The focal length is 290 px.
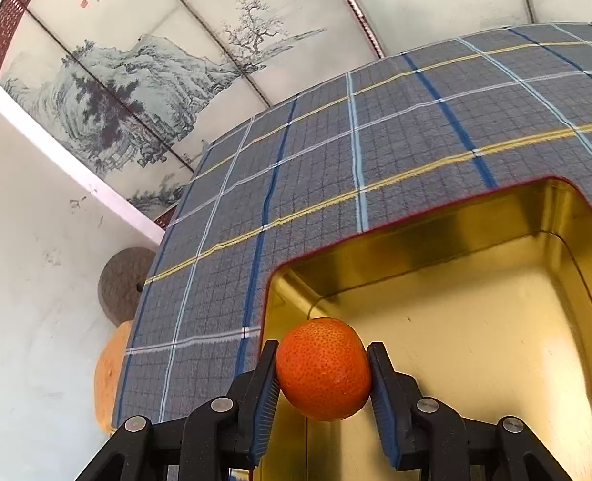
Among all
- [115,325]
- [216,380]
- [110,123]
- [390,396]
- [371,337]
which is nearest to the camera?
[390,396]

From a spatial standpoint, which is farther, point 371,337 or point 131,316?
point 131,316

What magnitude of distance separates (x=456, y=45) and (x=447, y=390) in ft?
1.573

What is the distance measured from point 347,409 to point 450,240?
0.355 feet

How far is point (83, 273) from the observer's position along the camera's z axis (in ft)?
4.022

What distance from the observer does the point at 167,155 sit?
1237mm

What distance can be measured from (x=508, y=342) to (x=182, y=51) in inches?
46.91

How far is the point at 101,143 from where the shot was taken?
115.5 centimetres

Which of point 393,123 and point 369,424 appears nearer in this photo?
point 369,424

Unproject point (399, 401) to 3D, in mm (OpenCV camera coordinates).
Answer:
(27, 43, 66)

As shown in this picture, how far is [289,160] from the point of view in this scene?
35.1 centimetres

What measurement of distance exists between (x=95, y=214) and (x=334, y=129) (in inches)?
61.41

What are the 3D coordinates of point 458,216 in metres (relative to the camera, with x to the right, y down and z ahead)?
(0.081, -0.014, 0.130)

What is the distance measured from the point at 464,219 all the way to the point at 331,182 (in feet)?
0.520

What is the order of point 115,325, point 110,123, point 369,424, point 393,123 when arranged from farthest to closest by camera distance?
1. point 115,325
2. point 110,123
3. point 393,123
4. point 369,424

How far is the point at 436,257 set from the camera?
15.7 centimetres

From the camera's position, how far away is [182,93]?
1.001 metres

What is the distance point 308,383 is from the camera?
83mm

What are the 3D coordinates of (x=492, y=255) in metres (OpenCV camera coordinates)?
(0.115, 0.006, 0.145)

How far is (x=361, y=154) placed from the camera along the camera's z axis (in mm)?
279

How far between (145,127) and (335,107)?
42.42 inches

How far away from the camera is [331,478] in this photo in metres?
0.121

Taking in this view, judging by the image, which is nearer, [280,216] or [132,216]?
[280,216]
